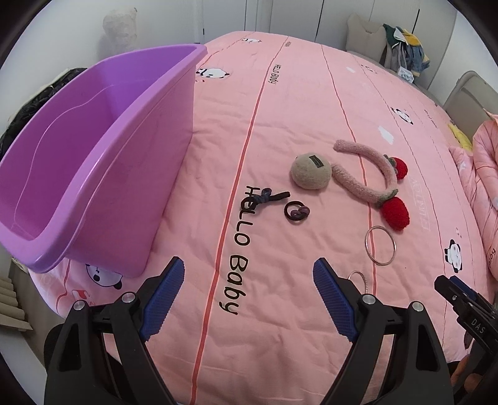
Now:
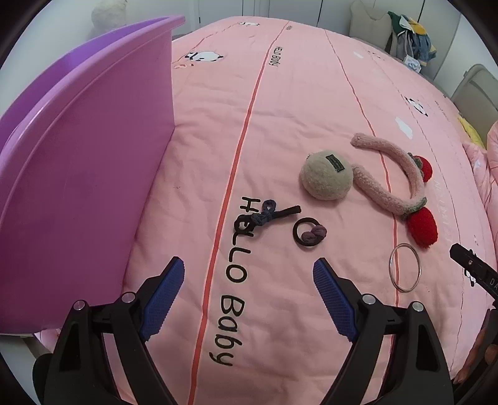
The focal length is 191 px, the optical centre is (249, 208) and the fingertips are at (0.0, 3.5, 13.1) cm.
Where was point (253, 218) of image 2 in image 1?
[255, 198]
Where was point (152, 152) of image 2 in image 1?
[176, 151]
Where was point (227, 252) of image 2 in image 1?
[235, 224]
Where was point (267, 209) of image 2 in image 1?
[265, 194]
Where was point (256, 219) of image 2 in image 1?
[257, 198]
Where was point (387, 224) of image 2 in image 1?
[362, 209]
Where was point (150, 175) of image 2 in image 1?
[175, 169]
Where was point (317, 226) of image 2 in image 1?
[302, 206]
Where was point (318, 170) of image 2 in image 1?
[302, 166]
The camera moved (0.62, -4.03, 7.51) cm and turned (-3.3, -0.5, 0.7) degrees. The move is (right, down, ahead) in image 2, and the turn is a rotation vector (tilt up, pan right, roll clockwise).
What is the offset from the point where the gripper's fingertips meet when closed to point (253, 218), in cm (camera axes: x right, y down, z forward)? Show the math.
Same point in image 1: (255, 198)
Lens distortion: small
With the camera's turn undone = (255, 198) rotated by (3.3, 0.5, -0.7) degrees = (257, 187)
Shift in y = 187 - 218 = -31 px
Pixels from centre = 187 - 208 = -21 px
Depth = (focal length * move down - pixels from centre * move ahead) / shift = (191 * (-4.03) - (-21) * 7.51) / (-31) = (-769.73 - (-157.71)) / (-31) = -612.02 / (-31) = 19.7 cm
Right of the camera = (x - centre x) * depth / focal length = (253 - 249) * 19.7 / 191 = 0.4 cm
Down from the camera = (y - centre y) * depth / focal length = (218 - 208) * 19.7 / 191 = 1.0 cm
From the fingertips = (right, down, depth) - fingertips = (0.4, 1.0, 19.7) - (0.0, 3.5, 13.1) = (0.4, -2.5, 6.6) cm
Between the fingers? no
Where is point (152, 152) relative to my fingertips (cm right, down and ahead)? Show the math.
Same point in image 1: (176, 151)
Lens distortion: too large to triangulate
Depth: about 20.6 cm
Right of the camera: about -11.9 cm
Down from the camera: about -6.9 cm
From the fingertips = (right, down, depth) - fingertips = (-11.9, -6.9, 20.6) - (0.0, 3.5, 13.1) = (-11.9, -10.4, 7.5) cm
Between the fingers? no
